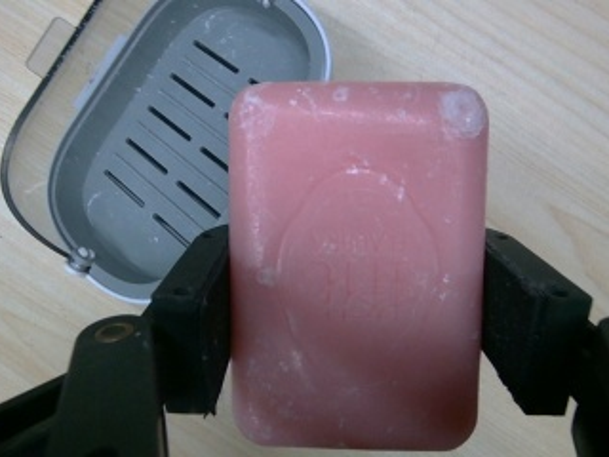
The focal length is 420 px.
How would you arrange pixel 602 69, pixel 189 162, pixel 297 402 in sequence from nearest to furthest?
pixel 297 402 → pixel 189 162 → pixel 602 69

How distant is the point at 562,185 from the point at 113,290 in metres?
0.202

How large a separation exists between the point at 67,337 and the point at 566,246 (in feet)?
0.823

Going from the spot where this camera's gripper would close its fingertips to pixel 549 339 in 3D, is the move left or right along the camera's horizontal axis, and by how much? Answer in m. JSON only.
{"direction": "right", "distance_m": 0.030}

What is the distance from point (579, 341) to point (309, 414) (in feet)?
0.169

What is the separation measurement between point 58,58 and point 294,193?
184mm

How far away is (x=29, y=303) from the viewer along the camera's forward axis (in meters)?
0.212

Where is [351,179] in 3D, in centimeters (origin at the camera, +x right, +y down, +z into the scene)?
(0.9, -0.9, 7.8)

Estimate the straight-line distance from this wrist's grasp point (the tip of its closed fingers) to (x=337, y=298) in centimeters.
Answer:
3.3

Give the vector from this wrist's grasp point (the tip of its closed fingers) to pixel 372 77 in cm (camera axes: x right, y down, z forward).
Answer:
(2.0, -7.8, 8.2)

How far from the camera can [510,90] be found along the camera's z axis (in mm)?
190

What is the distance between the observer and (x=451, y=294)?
0.261 feet

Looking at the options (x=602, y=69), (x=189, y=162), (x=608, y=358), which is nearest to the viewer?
(x=608, y=358)

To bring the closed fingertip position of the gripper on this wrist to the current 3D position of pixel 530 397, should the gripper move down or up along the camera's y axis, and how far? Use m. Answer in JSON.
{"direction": "down", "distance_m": 0.024}

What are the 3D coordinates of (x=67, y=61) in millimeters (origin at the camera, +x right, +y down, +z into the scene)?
(-114, -80, 200)

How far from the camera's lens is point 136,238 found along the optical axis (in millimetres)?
169

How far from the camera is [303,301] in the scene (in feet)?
0.267

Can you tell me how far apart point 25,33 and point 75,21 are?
25 millimetres

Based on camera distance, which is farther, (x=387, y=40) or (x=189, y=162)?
(x=387, y=40)

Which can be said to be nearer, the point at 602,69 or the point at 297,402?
the point at 297,402

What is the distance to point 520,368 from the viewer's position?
0.239 ft

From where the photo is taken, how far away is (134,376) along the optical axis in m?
0.059

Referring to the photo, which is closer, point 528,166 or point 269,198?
point 269,198

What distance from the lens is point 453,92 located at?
75 mm

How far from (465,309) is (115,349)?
0.206 ft

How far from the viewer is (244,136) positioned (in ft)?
0.259

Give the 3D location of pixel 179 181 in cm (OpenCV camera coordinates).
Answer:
(-5.0, -1.9, 16.8)
